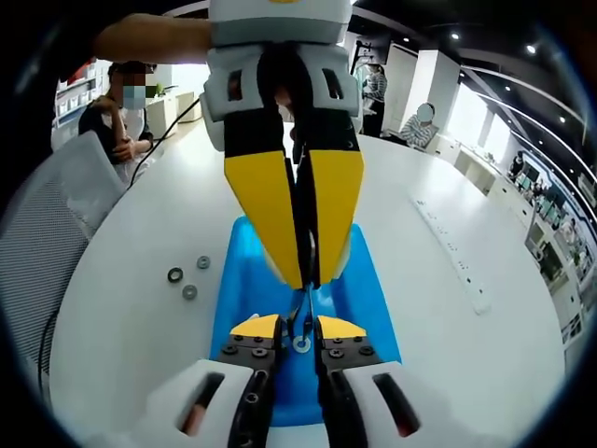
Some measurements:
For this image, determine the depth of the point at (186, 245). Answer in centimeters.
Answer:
20.6 cm
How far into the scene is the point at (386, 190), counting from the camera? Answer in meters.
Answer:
0.380 m
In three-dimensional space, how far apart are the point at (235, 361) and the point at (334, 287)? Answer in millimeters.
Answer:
146 mm
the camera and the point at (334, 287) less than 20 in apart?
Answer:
yes
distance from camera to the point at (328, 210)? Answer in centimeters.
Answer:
6.6 cm
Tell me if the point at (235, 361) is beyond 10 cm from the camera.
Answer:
no
